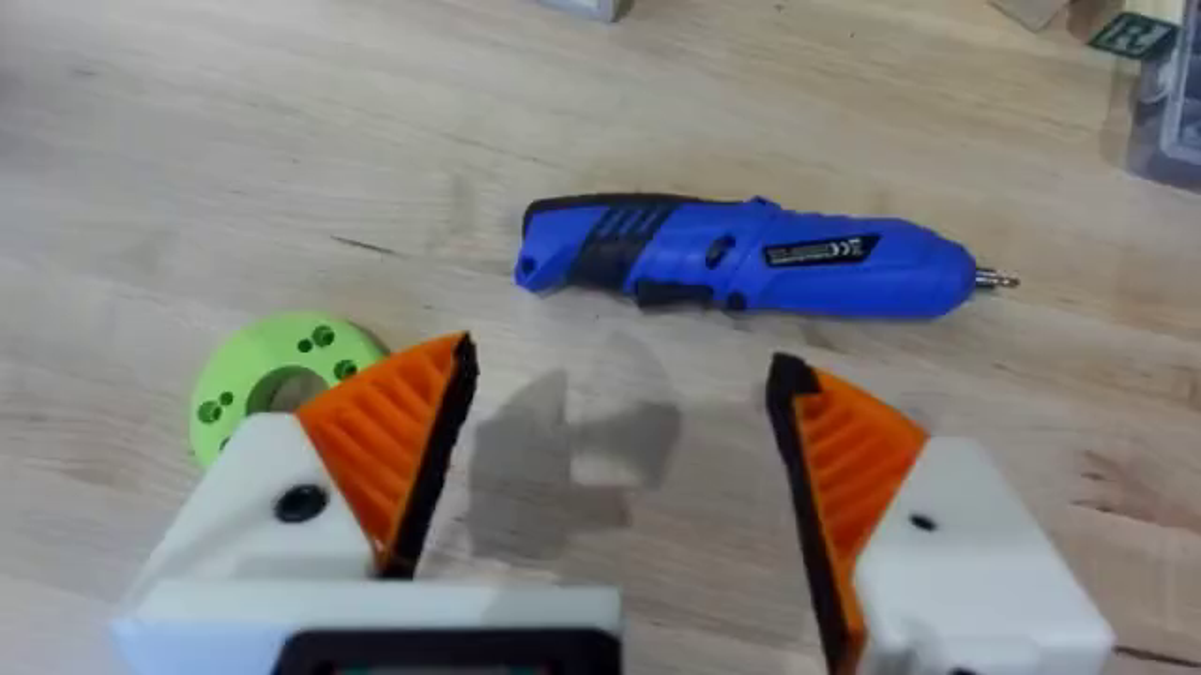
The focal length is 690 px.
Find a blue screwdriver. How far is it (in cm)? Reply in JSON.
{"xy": [740, 254], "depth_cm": 29.3}
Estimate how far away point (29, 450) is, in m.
0.315
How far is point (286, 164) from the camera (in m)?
0.344
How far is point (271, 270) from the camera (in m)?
0.333
